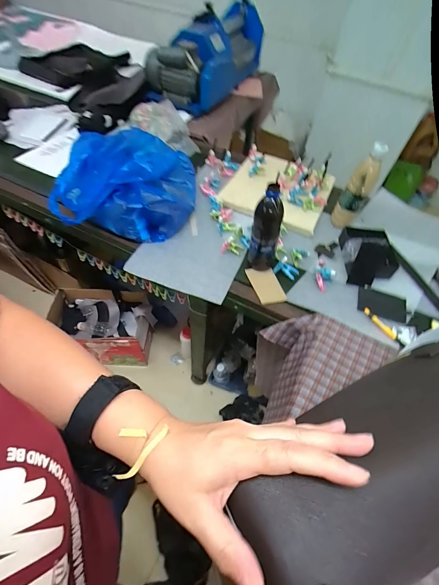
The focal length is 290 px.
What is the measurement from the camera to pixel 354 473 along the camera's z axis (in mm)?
168

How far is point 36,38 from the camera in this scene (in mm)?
1599

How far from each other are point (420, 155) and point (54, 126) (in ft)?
7.368

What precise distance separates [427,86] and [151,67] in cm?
155.1

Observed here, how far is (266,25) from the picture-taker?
1462 millimetres

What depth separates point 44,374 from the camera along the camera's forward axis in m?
0.242

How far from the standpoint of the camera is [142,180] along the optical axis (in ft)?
2.377

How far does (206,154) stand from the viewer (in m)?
1.035

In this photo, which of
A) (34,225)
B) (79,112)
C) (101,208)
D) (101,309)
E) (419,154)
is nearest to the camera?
(101,208)

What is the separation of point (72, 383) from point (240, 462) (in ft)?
0.503

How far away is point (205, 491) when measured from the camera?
0.184 m

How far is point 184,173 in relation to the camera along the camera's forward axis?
2.857 ft

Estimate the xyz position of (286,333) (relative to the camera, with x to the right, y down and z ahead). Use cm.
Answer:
(15.1, 9.4, 66.1)

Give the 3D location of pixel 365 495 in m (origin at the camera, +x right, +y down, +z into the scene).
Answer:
(0.092, 0.128, 0.183)

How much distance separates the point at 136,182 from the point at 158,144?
0.261 metres

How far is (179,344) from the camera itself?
54.16 inches

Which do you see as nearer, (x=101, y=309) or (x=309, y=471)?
(x=309, y=471)

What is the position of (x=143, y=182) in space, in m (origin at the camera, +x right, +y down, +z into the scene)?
(-0.189, -0.275, 0.727)

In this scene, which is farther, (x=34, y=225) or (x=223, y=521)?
(x=34, y=225)

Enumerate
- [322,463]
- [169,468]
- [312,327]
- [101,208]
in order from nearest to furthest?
[322,463]
[169,468]
[312,327]
[101,208]

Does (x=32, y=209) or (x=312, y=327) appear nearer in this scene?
(x=312, y=327)

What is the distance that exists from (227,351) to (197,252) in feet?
2.385

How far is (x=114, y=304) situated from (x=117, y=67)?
3.575 ft
